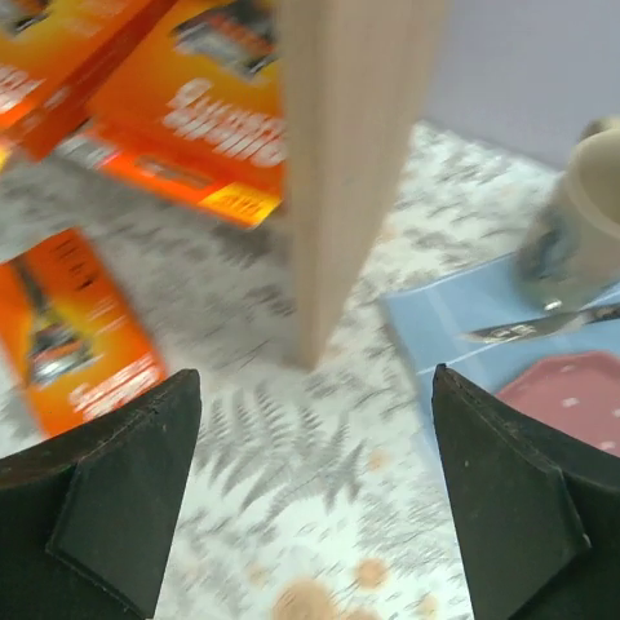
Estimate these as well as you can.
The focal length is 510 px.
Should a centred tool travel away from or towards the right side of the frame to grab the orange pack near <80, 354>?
away from
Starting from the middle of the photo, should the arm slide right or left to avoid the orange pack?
right
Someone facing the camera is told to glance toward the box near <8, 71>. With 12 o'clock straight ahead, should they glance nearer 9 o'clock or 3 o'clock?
3 o'clock
